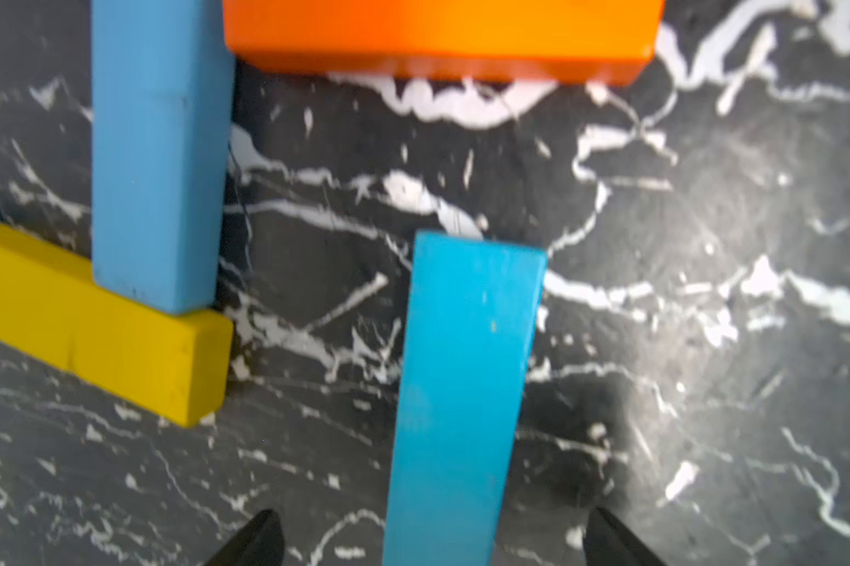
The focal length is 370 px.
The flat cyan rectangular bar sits 33 millimetres from the gripper's fingertips.
